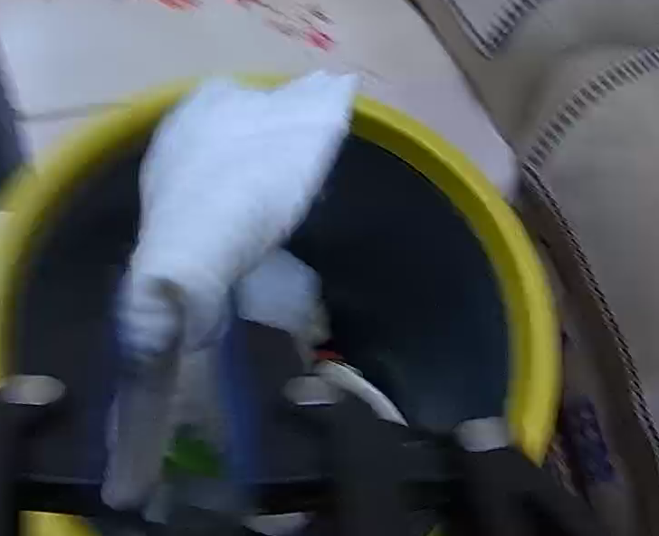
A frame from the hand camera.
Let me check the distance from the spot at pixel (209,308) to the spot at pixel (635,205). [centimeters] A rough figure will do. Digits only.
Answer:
71
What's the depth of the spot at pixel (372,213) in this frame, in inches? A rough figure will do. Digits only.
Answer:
11
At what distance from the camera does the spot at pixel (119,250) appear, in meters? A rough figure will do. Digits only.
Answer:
0.25
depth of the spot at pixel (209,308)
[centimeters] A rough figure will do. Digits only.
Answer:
10
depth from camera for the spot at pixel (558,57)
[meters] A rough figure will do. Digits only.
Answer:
0.77
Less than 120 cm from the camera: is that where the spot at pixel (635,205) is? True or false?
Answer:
True
